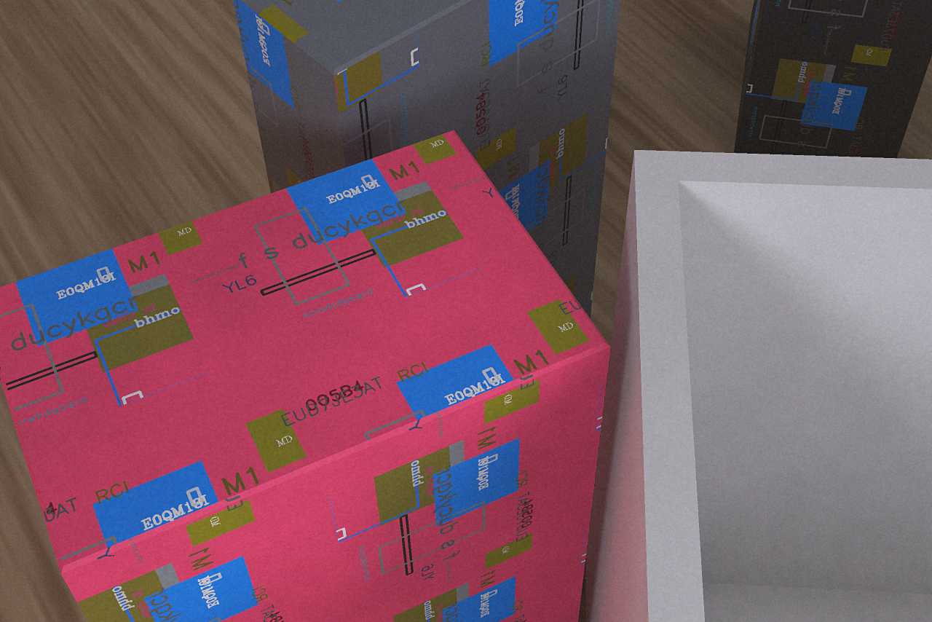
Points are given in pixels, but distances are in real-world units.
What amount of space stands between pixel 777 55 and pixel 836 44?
0.070 ft

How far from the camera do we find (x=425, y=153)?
0.26m

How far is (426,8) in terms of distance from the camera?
28.6 centimetres

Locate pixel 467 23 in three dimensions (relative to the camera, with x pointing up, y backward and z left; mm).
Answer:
(67, -293, 0)

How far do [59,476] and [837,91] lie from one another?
33.8 centimetres

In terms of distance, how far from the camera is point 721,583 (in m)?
0.37

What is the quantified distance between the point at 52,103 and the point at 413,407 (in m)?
0.36

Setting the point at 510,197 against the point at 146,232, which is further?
the point at 146,232

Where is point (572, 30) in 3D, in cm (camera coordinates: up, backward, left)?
(7.3, -32.3, -2.8)

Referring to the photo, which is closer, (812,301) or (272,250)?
(272,250)

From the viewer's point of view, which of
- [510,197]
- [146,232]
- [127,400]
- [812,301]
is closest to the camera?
[127,400]

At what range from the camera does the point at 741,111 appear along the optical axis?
483mm

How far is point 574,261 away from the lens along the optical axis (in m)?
0.40

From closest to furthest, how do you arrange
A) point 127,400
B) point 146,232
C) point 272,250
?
point 127,400, point 272,250, point 146,232

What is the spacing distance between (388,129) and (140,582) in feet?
0.42

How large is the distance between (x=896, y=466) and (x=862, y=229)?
3.60 inches

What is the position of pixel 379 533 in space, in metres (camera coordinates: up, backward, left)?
(-0.043, -0.241, 0.017)

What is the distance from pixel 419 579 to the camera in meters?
0.26

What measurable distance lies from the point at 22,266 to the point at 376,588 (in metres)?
0.27

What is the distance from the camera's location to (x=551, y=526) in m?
0.27

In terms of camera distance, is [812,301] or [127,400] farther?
[812,301]

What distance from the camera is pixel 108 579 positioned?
0.21 metres

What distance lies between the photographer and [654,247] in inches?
9.28
